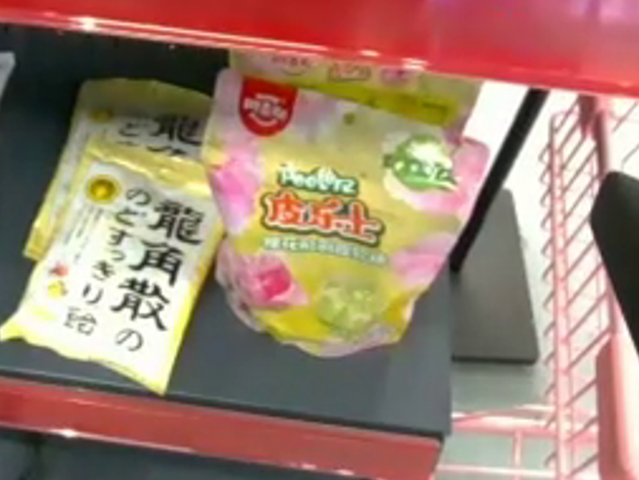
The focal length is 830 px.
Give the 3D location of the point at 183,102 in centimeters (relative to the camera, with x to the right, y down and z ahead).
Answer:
(-12.2, -12.2, 72.5)

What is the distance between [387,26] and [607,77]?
0.072 metres

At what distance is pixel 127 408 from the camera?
0.603 meters

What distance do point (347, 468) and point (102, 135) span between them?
33.7 centimetres

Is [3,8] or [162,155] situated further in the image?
[162,155]

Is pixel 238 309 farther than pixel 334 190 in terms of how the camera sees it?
Yes

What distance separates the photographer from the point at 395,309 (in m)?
0.596

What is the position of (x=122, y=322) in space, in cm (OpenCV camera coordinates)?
(-14.7, 6.2, 60.3)

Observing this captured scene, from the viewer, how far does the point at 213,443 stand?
62.1 centimetres

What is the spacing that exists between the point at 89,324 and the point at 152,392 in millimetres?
69

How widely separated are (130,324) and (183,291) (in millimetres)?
49

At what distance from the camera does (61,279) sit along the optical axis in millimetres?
607

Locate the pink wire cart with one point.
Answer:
[635,438]

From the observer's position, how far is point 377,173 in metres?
0.516

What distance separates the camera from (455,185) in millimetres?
510

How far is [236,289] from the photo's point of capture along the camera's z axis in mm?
621

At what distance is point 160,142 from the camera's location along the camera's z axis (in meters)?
0.690

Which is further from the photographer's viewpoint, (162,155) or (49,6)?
(162,155)
